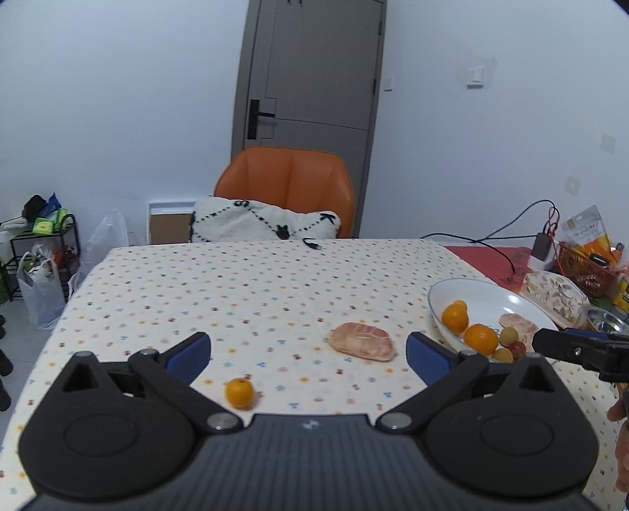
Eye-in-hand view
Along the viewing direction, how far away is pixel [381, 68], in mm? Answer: 1633 mm
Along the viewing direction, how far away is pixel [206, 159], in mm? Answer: 1568 mm
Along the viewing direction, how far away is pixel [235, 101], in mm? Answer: 1472 mm
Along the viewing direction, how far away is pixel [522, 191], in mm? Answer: 866 mm
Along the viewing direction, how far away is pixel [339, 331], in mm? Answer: 315 mm
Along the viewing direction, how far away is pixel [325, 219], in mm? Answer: 922 mm
